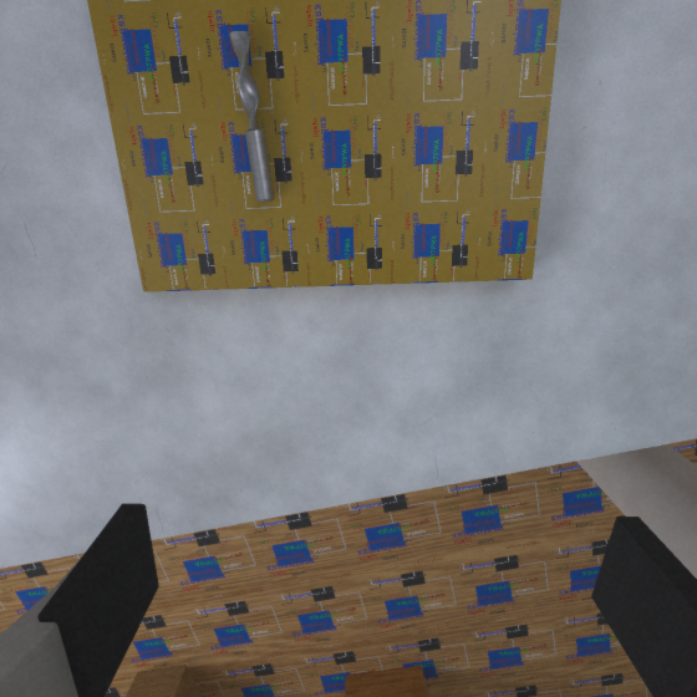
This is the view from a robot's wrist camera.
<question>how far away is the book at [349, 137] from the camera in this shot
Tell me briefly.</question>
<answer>The book at [349, 137] is at a depth of 8.7 in.</answer>
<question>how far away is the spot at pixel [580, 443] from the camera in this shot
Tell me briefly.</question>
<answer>The spot at pixel [580, 443] is at a depth of 11.8 in.</answer>
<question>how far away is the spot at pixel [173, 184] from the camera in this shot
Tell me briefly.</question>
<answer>The spot at pixel [173, 184] is at a depth of 9.1 in.</answer>
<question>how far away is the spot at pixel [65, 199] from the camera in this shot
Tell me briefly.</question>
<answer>The spot at pixel [65, 199] is at a depth of 10.0 in.</answer>
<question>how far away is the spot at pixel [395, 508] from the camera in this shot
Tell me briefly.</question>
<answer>The spot at pixel [395, 508] is at a depth of 48.1 in.</answer>
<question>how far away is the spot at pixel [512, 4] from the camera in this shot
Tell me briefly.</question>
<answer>The spot at pixel [512, 4] is at a depth of 7.9 in.</answer>
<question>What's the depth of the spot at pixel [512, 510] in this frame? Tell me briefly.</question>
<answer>The spot at pixel [512, 510] is at a depth of 47.9 in.</answer>
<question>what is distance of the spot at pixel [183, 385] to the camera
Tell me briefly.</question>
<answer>Seen from the camera, the spot at pixel [183, 385] lies at a depth of 11.4 in.</answer>
